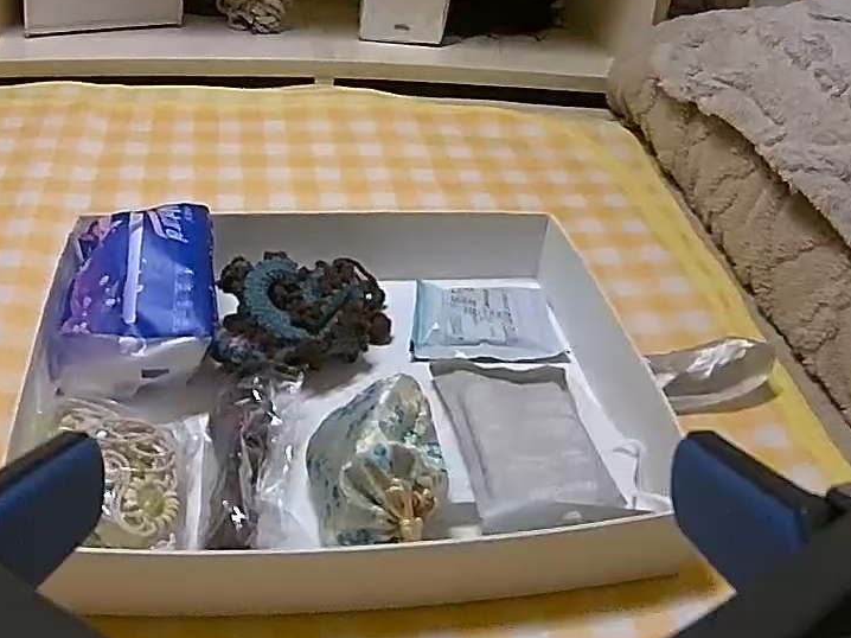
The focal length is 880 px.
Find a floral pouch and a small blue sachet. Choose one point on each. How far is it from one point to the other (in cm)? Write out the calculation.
Floral pouch: pixel (382, 458), depth: about 37.0 cm
Small blue sachet: pixel (481, 319), depth: about 55.5 cm
Offset in the image plane: about 7.2 cm
Depth offset = 55.5 - 37.0 = 18.5 cm
Straight-line distance = sqrt(offset in the image plane^2 + depth offset^2) = sqrt(7.2^2 + 18.5^2) = 19.9 cm
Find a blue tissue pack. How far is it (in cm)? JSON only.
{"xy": [138, 297], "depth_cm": 46.4}
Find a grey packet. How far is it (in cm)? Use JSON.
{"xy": [536, 445], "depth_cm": 42.9}
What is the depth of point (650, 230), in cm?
69.6
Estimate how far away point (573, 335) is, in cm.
54.8
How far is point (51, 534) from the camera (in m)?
0.11
